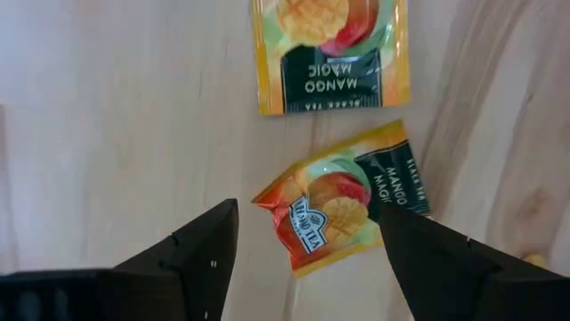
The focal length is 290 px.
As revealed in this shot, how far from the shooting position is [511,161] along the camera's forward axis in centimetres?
14.5

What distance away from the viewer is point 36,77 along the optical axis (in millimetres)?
126

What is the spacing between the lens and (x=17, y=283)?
0.035 meters

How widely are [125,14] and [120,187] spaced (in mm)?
78

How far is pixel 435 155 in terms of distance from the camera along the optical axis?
0.142m

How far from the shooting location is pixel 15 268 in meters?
0.149

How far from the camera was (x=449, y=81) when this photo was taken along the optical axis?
13.3 centimetres

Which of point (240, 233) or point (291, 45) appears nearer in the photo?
point (291, 45)

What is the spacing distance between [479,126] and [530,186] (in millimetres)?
46

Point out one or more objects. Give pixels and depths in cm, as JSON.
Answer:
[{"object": "sachet", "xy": [343, 207], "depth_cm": 13.9}]

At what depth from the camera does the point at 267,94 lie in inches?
5.12

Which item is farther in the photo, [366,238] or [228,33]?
[366,238]

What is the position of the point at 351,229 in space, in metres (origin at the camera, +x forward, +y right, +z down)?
(0.144, 0.032, 0.033)

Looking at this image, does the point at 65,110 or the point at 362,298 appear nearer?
the point at 65,110

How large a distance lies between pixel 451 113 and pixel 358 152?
5.0cm

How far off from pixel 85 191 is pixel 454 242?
15.6cm

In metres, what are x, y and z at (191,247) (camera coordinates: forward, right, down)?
(0.068, -0.023, 0.020)

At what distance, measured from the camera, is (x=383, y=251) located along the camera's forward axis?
0.506ft
